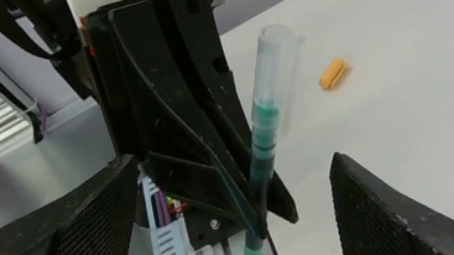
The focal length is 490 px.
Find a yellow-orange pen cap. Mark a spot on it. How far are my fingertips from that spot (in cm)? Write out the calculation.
Where the fingertips would meet: at (231, 167), depth ≈ 14.9 cm
Yellow-orange pen cap: at (332, 74), depth ≈ 59.9 cm
Ahead = object depth − fingertip depth = 59.9 − 14.9 = 45.0 cm
Right of the fingertips ≈ 11.9 cm
Down from the fingertips ≈ -5.2 cm
Total distance = √(ahead² + right² + down²) = √(45.0² + 11.9² + (-5.2)²) = 46.8 cm
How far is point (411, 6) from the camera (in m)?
0.644
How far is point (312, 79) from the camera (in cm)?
63.2
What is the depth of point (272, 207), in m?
0.213
